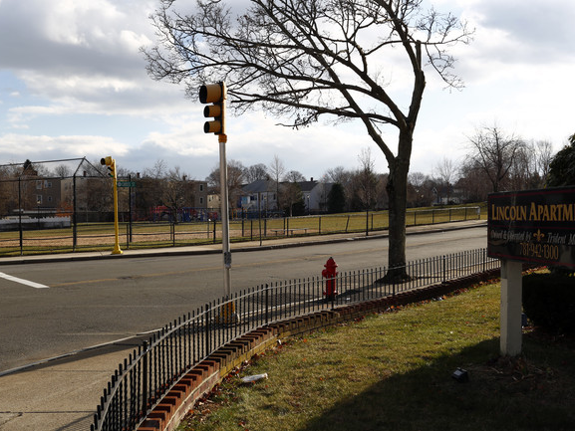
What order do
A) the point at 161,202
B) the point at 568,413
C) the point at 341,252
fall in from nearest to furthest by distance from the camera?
the point at 568,413, the point at 341,252, the point at 161,202

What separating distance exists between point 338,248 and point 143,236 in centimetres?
1877

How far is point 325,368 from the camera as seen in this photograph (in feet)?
22.1

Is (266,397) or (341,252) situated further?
(341,252)

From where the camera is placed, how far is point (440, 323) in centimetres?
906

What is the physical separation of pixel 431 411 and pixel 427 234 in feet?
99.2

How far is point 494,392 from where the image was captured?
231 inches

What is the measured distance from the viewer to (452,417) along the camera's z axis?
5.25m

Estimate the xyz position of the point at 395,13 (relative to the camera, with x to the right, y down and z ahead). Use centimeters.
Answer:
(291, -546, 1393)

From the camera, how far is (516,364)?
6392mm

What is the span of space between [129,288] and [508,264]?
405 inches

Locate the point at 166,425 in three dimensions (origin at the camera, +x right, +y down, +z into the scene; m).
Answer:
(-1.10, 1.91, 4.75)

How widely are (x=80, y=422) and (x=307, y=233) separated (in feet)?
102

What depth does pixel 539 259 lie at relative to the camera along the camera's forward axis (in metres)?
6.18

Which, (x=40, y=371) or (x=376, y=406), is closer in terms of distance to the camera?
(x=376, y=406)

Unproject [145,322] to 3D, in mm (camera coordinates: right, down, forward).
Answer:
(-2715, 2048, 10035)

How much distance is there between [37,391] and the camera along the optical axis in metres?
6.18

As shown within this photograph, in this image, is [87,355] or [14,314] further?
[14,314]

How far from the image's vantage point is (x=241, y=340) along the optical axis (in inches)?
292

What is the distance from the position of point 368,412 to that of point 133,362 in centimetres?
245

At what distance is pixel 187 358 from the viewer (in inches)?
278

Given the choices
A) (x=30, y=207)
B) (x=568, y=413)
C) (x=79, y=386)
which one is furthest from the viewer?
(x=30, y=207)

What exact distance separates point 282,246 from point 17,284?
1478 centimetres
